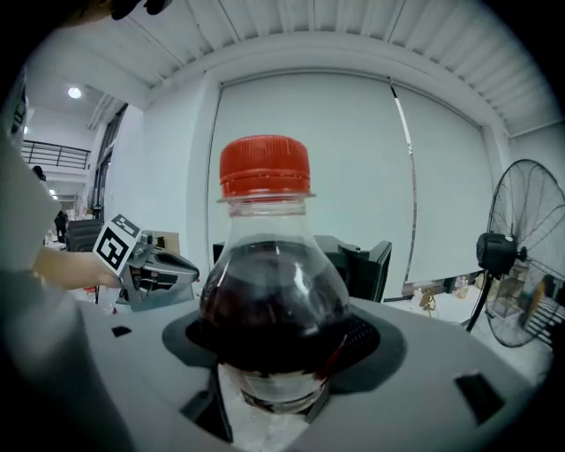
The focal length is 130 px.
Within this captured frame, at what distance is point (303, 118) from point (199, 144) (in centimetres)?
83.8

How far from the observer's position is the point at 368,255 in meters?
0.235

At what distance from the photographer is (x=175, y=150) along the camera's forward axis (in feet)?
2.657

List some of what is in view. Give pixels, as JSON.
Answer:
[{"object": "dark cola bottle", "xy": [265, 300]}]

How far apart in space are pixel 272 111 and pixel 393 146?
0.980m

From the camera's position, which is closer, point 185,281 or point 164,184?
point 185,281

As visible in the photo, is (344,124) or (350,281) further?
(344,124)

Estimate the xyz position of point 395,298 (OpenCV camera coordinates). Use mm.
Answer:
(929, 600, 831)

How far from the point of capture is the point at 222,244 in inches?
12.79

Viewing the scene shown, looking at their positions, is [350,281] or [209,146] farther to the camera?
[209,146]

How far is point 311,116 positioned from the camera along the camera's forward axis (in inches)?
32.64

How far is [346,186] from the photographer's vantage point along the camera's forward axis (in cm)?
84.5

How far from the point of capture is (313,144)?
851 millimetres

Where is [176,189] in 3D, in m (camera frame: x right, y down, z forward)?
(-0.809, -0.283, 0.830)

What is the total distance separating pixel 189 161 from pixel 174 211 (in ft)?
1.274

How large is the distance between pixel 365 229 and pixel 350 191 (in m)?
0.286

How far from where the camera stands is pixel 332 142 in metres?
0.828

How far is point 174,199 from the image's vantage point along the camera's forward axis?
839 millimetres
